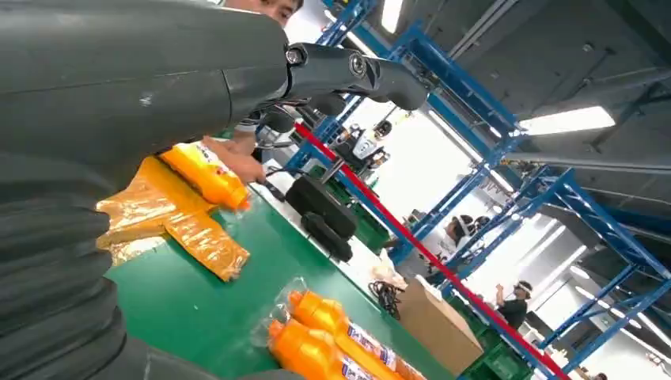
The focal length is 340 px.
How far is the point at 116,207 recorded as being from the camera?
44.1 centimetres

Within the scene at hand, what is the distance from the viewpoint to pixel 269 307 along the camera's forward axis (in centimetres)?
52.2
